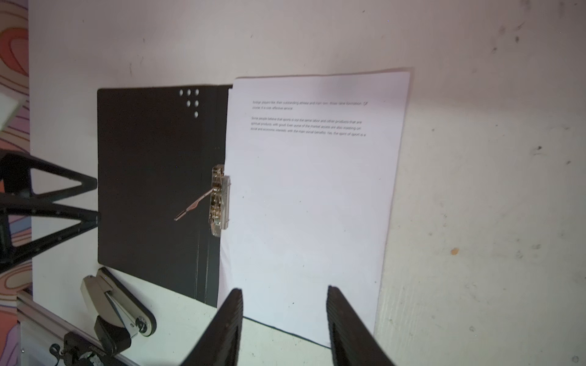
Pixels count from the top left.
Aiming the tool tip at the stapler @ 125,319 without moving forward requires 28 centimetres to the left and 28 centimetres down.
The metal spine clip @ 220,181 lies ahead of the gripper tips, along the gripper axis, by 20 centimetres.
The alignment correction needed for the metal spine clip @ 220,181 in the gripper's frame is 9 centimetres to the left and 4 centimetres down.
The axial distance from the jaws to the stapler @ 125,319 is 16 centimetres.
